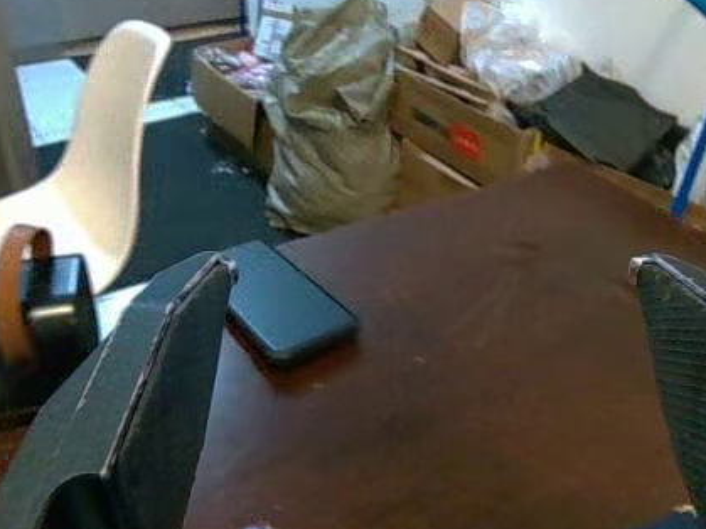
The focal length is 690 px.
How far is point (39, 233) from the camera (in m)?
0.417
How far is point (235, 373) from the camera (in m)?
0.435
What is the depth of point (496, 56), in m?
1.415
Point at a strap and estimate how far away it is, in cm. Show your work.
Position in the image: (17, 349)
Edges: (8, 363), (28, 225)
Size in pixels = √((28 − 8)² + (363 − 225)²) = 139 px
Actual size ≈ 8.0 cm
Depth = focal length × actual size / size in pixels = 690 × 8.0 / 139 = 39.7 cm
